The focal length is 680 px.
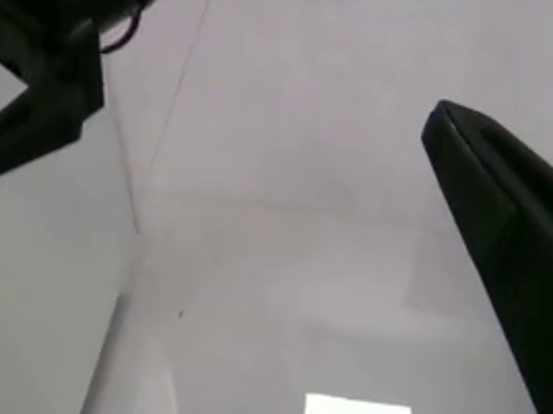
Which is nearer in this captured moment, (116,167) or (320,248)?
(116,167)

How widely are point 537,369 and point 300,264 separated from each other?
877 mm

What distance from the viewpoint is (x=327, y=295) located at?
0.960 meters

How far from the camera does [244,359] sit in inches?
35.10

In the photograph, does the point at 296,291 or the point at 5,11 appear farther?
the point at 296,291

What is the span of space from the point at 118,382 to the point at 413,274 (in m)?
0.427

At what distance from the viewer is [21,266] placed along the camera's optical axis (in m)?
0.531

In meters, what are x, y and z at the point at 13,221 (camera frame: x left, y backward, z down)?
(0.208, -0.512, 0.012)

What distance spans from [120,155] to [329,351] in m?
0.371

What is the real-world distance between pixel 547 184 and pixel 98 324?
682mm

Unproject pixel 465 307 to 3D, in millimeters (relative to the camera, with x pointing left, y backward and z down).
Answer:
(-239, -967, 131)

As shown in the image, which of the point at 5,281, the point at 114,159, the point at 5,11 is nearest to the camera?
the point at 5,11

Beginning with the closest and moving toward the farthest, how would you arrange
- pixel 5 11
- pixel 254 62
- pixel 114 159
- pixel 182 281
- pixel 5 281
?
1. pixel 5 11
2. pixel 5 281
3. pixel 114 159
4. pixel 182 281
5. pixel 254 62

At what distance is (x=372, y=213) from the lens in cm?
105.3

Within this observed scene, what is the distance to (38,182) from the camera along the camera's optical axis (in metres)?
0.554

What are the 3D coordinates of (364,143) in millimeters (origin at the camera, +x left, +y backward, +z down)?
(-134, -1138, -104)

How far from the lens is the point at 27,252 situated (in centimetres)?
54.1

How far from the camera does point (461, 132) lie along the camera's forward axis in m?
0.128

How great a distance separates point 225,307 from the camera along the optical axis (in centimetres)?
93.1

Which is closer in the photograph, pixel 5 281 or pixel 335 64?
pixel 5 281

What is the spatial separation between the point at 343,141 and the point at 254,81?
7.89 inches

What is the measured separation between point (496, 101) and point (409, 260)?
0.377 m

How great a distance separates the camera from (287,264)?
984 millimetres
